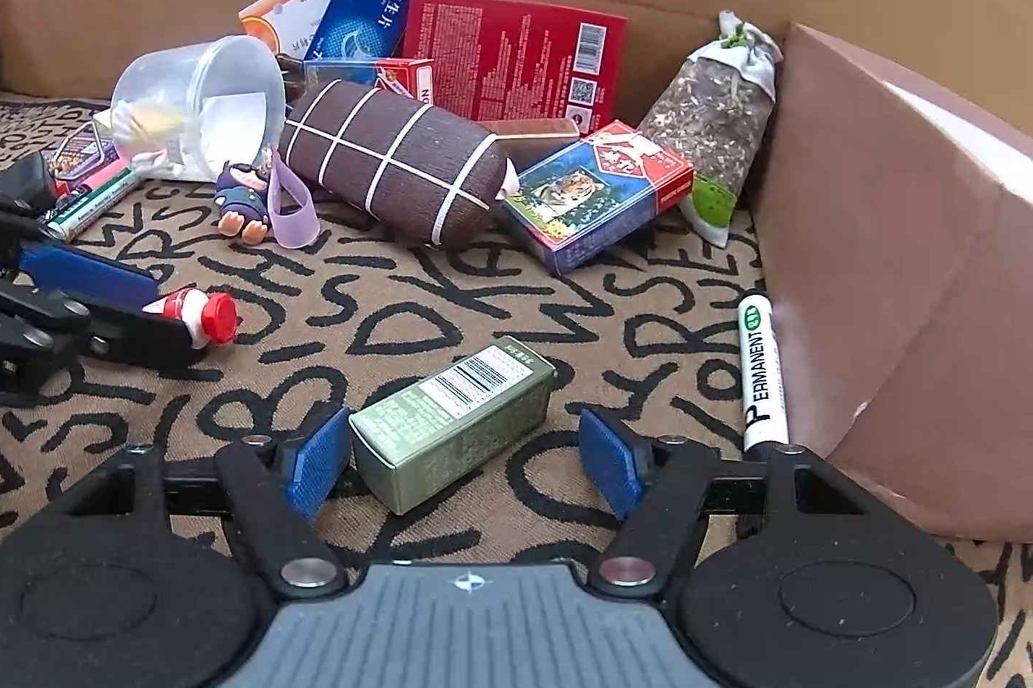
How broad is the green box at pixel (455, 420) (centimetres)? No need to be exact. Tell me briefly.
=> Something like 3 centimetres.
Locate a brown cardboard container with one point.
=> (902, 251)
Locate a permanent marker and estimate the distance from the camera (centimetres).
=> (762, 374), 18 centimetres
